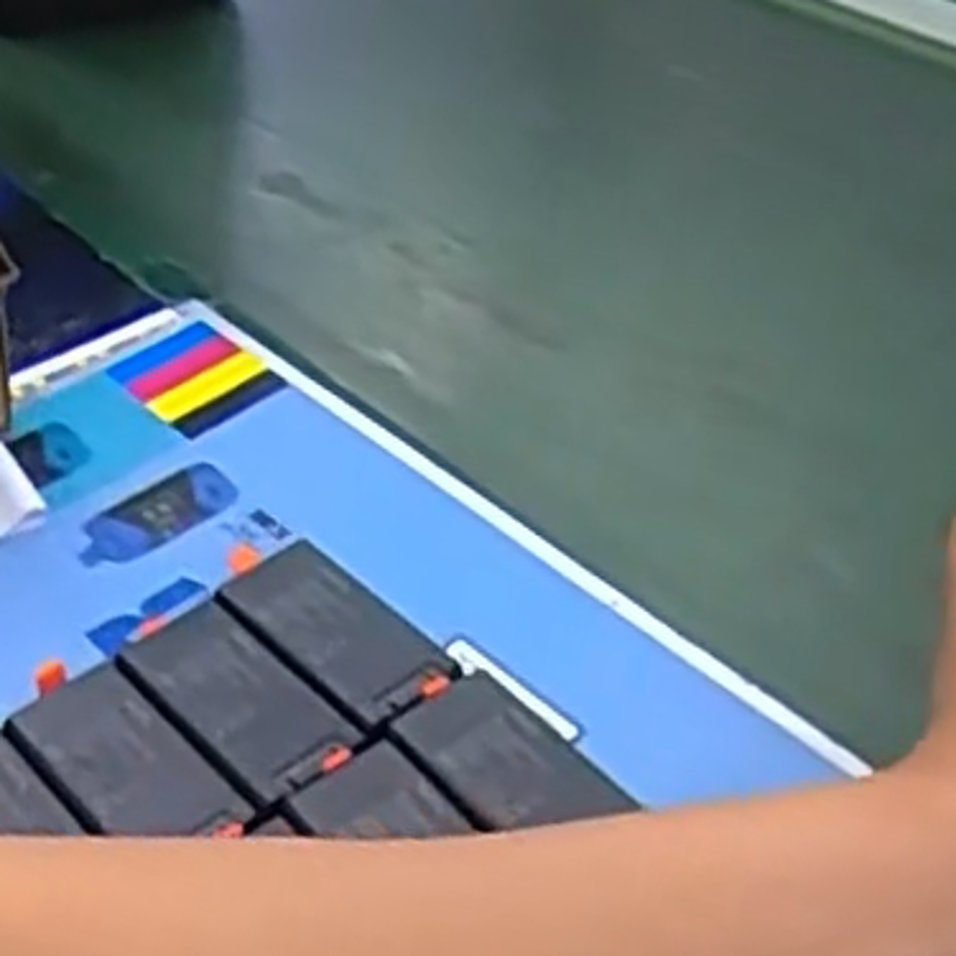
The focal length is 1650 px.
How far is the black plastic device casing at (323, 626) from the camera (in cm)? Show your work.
Edge pixels: (258, 564), (414, 701)
Physical size ≈ 7.5 cm
Apparent size = √((414 − 258)² + (701 − 564)²) = 208 px
Depth = focal length × physical size ÷ apparent size = 1650 × 7.5 ÷ 208 = 59.5 cm
